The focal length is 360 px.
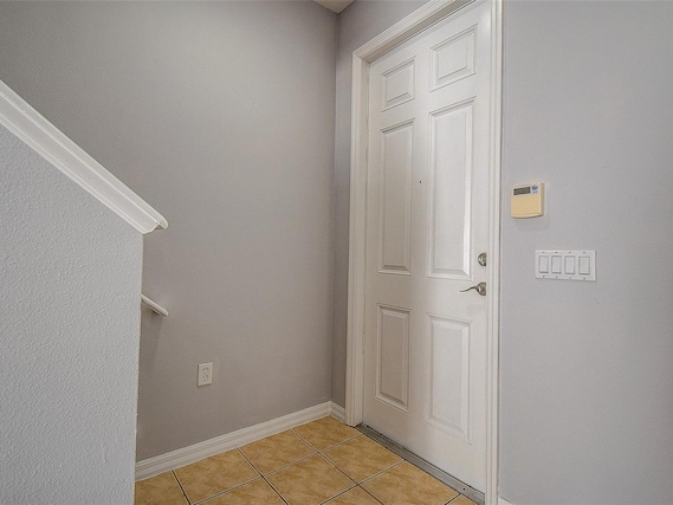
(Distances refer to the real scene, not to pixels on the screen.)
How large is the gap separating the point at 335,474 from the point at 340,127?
194cm

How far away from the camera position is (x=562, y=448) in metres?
1.26

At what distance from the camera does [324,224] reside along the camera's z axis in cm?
229

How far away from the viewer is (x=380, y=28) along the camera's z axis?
2.01 metres

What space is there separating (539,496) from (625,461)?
1.15 feet

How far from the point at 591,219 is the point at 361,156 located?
128 centimetres

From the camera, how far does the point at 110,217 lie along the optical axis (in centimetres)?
76

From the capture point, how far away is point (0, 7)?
4.59 feet

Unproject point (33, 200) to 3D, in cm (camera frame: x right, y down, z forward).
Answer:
(-57, -10, 69)

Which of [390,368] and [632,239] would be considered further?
[390,368]

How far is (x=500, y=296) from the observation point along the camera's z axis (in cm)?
143

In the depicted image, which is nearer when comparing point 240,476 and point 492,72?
point 492,72

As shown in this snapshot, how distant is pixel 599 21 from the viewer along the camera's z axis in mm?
1173

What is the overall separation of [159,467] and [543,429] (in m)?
1.70

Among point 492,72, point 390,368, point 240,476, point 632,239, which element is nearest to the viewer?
point 632,239

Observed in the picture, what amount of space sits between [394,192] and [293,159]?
2.08 ft

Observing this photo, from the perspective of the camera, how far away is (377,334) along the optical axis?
2090 millimetres

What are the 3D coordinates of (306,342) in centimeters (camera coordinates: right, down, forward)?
(-18, 55, 222)

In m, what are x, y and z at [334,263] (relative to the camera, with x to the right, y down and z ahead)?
(-0.01, 0.07, 2.33)

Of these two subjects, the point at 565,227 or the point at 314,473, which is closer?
the point at 565,227

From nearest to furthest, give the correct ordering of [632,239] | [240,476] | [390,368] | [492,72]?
[632,239] → [492,72] → [240,476] → [390,368]

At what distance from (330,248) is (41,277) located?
1711 mm

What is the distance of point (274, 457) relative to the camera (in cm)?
185
